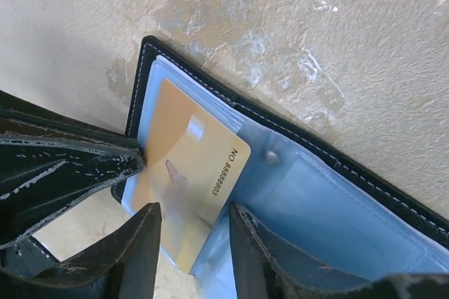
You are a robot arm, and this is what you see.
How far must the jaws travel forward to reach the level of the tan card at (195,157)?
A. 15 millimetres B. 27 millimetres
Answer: A
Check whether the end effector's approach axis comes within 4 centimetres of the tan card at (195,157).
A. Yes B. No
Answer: A
